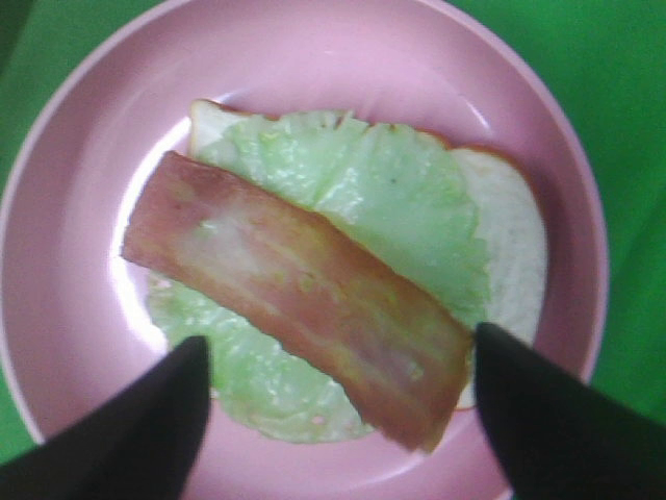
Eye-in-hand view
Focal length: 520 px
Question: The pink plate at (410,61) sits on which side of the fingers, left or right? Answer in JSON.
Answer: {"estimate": "right"}

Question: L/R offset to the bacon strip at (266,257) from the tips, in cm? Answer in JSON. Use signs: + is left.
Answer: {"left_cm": 2.2}

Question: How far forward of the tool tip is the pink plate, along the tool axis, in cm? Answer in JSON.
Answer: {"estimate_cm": 9.3}

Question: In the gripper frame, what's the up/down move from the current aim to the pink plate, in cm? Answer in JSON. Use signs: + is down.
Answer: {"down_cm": -6.2}

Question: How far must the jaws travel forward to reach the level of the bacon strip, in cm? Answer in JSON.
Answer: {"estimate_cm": 6.2}

